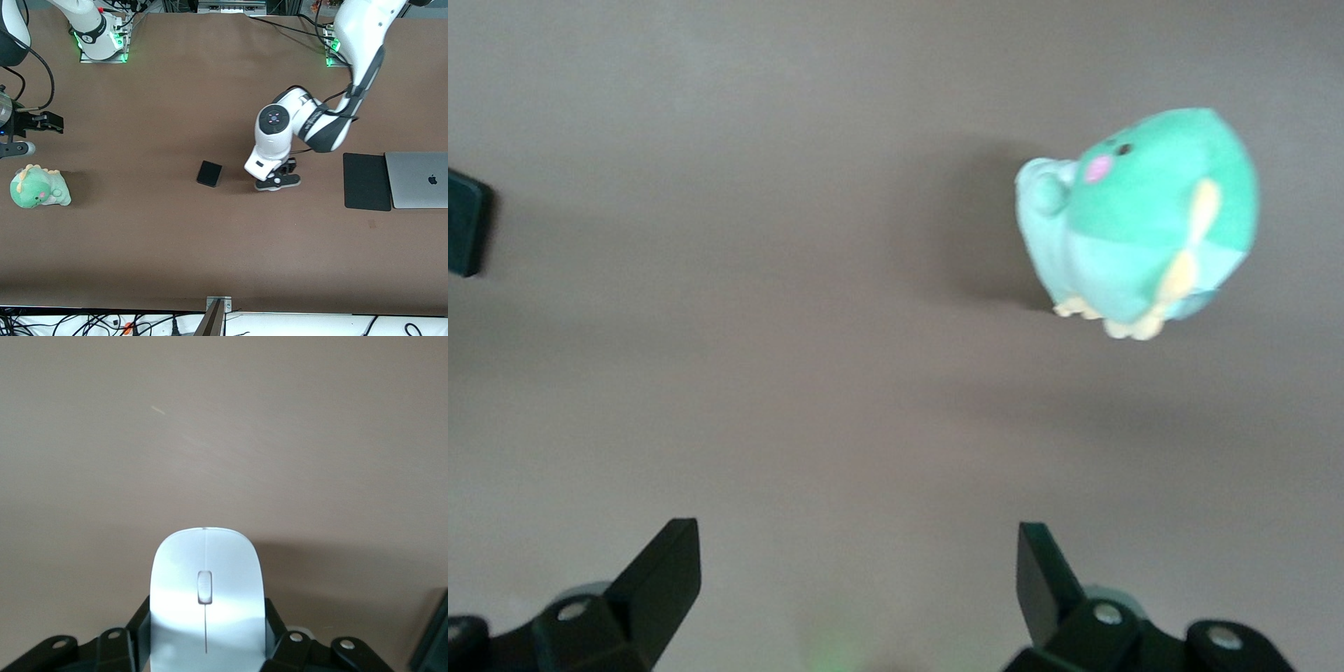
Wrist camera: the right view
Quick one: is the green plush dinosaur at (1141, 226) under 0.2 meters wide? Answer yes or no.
Yes
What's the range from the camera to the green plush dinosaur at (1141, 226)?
295 millimeters
